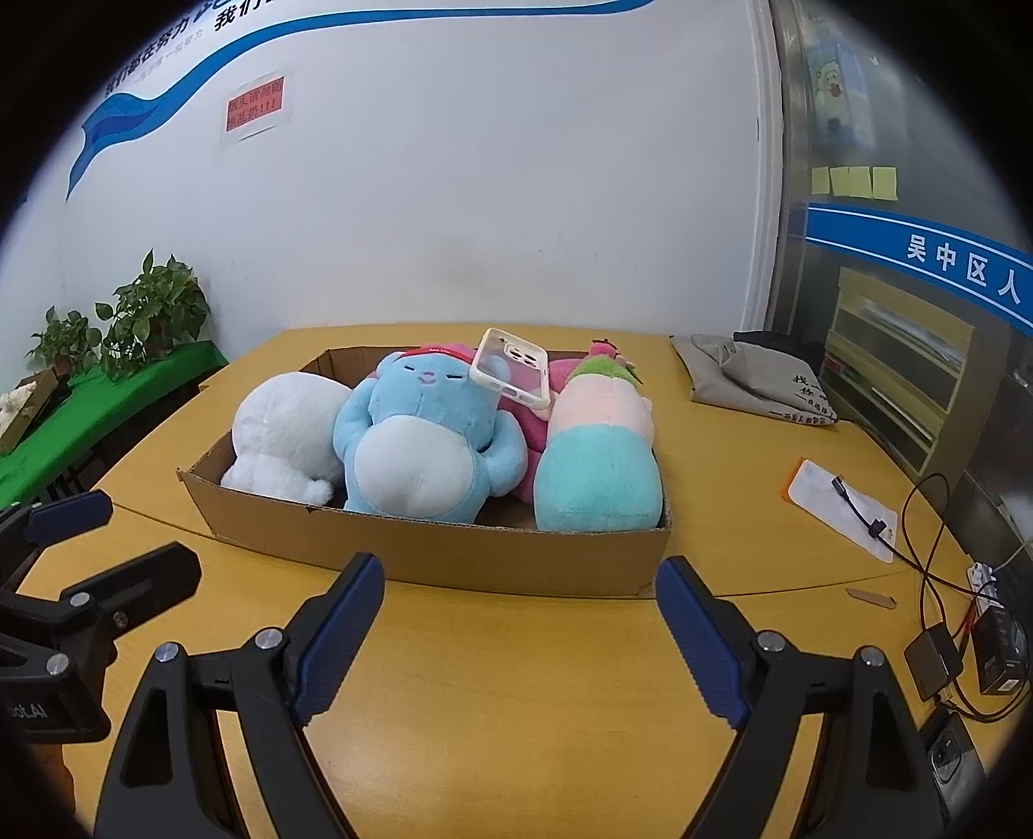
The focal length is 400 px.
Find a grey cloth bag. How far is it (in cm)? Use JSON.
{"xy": [733, 374], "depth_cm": 63.6}
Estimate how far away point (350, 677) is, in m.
0.237
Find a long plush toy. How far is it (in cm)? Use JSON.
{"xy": [425, 444], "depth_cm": 30.8}
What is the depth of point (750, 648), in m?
0.068
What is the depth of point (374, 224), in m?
0.856
